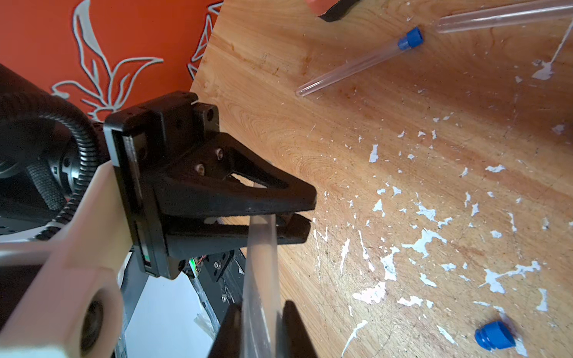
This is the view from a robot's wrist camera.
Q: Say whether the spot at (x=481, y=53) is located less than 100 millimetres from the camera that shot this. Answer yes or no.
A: no
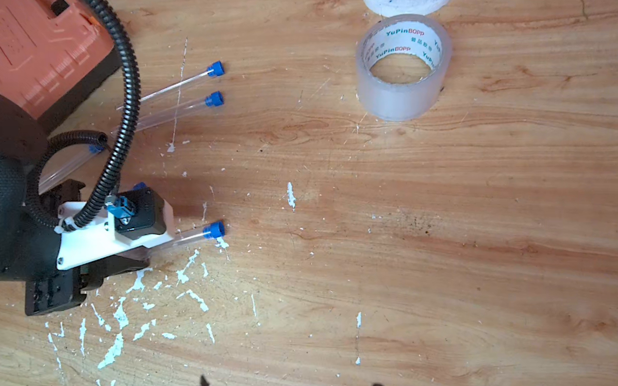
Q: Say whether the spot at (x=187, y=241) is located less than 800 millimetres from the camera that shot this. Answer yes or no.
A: yes
